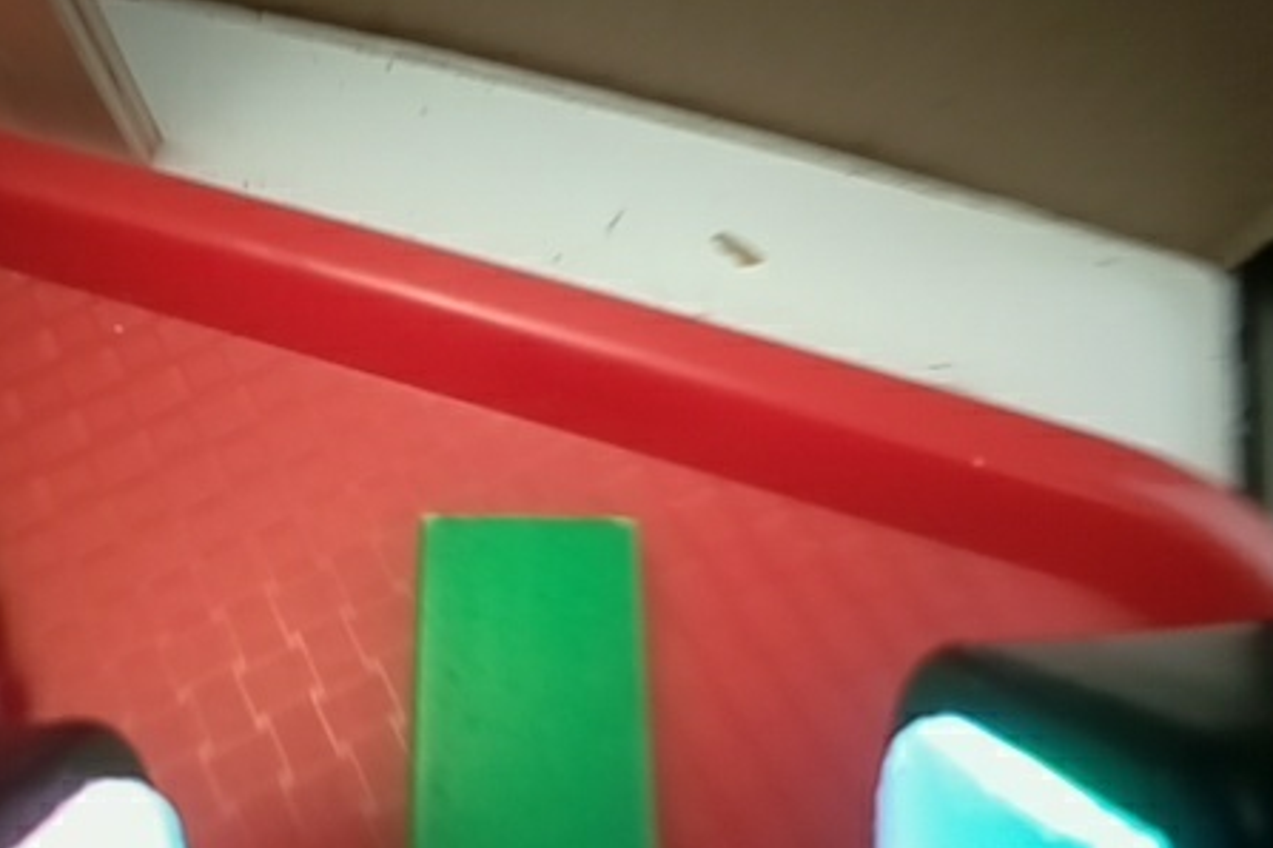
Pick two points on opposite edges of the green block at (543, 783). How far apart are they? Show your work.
Physical span ~ 3.1 cm
Edges: (411, 783), (653, 783)
Apparent span = 653 - 411 = 242 px
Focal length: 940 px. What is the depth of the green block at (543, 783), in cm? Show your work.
Distance from the camera = focal length * physical span / apparent span = 940 * 3.1 / 242 = 12.0 cm
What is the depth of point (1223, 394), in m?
0.169
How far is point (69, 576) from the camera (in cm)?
14.6
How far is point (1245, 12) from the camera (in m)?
0.132
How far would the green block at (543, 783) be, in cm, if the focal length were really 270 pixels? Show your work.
Distance from the camera = focal length * physical span / apparent span = 270 * 3.1 / 242 = 3.5 cm
